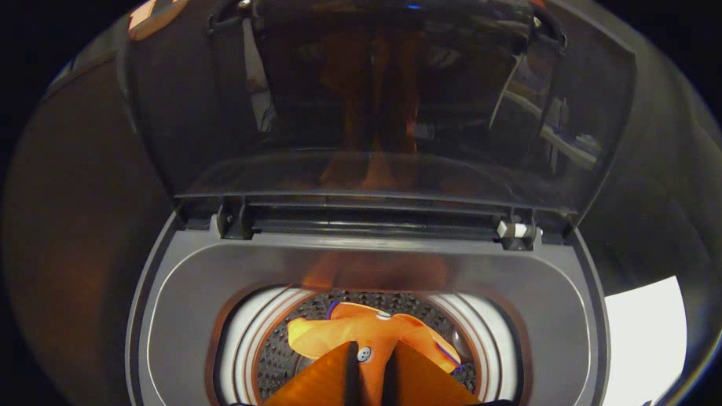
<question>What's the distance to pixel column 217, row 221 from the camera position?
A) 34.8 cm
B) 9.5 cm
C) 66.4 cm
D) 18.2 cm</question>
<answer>D</answer>
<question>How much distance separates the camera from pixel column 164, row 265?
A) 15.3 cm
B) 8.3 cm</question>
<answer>A</answer>
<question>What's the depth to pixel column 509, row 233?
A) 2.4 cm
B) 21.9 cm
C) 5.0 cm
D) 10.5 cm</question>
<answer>B</answer>
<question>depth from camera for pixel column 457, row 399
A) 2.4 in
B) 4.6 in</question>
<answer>A</answer>
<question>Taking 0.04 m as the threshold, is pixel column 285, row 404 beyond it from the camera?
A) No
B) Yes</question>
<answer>B</answer>
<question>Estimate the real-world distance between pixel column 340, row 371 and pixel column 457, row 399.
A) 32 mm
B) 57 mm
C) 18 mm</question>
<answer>B</answer>
